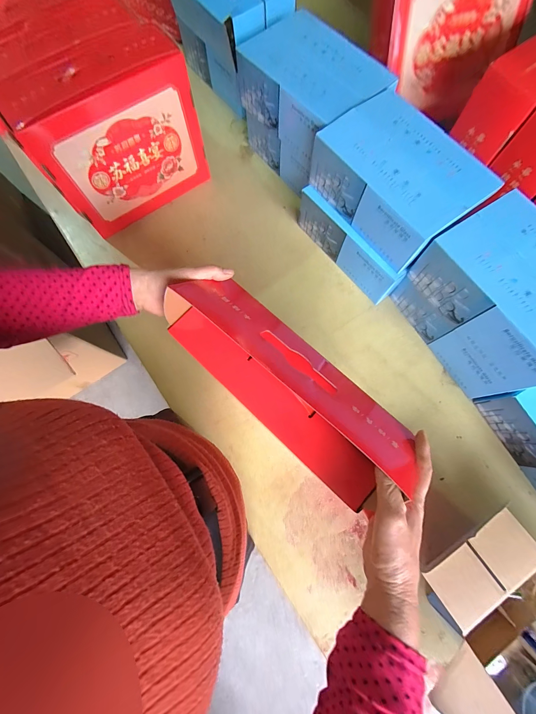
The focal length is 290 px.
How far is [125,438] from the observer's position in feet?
0.809

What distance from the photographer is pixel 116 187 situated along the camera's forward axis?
0.647 m

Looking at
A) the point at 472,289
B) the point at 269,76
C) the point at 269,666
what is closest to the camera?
the point at 472,289

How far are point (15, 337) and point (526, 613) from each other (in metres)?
0.905

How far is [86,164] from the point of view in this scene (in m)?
0.573

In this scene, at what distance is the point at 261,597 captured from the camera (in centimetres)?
117.2

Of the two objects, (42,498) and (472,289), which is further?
(472,289)

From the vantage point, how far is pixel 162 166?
670 mm

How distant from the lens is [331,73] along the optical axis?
0.572m

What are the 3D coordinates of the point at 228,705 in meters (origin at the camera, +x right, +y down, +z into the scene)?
(-0.145, 1.285, 1.052)

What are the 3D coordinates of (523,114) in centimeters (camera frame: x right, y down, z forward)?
(46.0, -43.7, 51.3)

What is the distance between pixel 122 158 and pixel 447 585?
998mm

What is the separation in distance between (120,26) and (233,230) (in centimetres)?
39.7

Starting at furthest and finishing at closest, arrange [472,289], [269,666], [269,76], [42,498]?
[269,666]
[269,76]
[472,289]
[42,498]

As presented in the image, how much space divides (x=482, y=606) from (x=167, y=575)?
0.534 m

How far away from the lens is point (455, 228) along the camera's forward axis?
0.489 meters

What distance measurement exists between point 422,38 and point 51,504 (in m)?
1.036

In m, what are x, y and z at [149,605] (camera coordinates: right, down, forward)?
(-0.076, 0.159, 0.183)

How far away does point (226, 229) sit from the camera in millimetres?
734

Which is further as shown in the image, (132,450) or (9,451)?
(132,450)

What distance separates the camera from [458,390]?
0.632 meters

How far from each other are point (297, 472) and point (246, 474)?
11.0 cm
